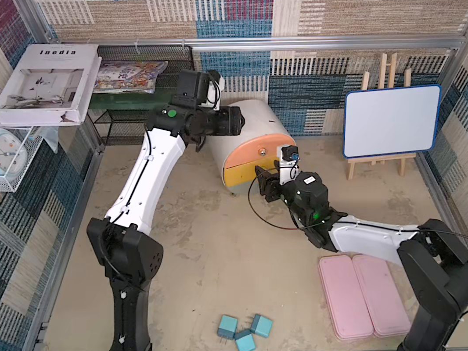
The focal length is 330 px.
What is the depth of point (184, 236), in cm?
99.0
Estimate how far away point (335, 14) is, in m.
0.915
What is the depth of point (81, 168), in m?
1.175
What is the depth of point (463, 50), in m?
0.968
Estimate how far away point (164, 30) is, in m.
0.939
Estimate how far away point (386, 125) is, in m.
1.037
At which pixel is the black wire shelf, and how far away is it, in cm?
(108, 126), 116.8 cm
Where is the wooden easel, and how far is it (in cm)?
(392, 58), 97.1 cm
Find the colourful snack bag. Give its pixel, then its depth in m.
(113, 76), 0.857 m
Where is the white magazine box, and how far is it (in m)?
(57, 80), 0.775 m
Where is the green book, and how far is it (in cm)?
(172, 100), 64.9 cm
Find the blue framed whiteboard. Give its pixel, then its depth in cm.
(400, 119), 102.4 cm
